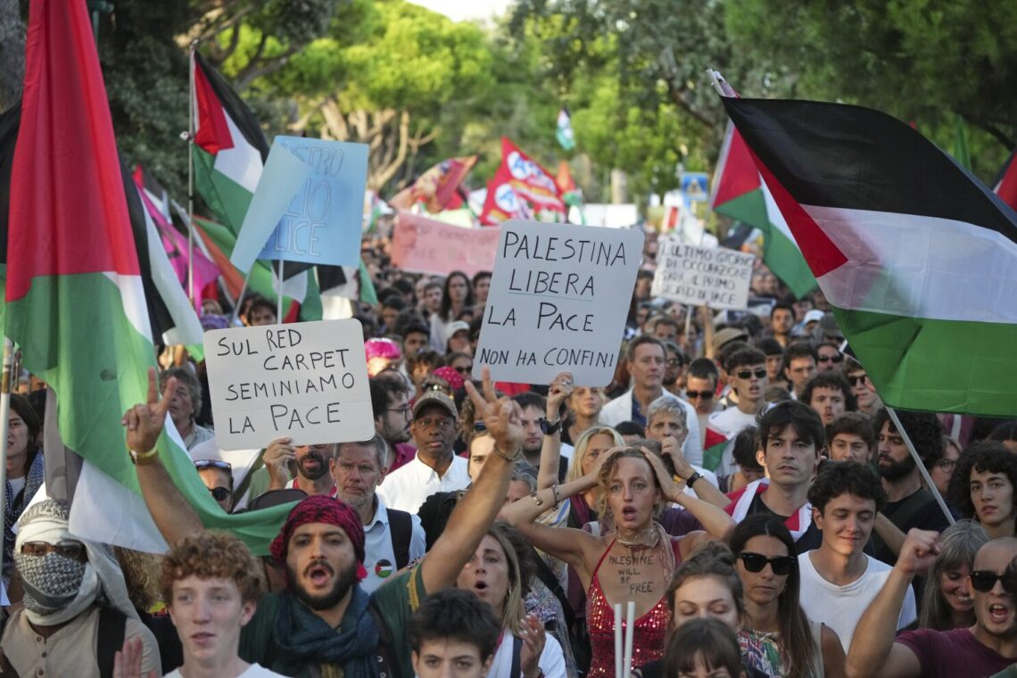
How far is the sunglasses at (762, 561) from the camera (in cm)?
703.0
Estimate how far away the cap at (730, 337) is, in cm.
1800.0
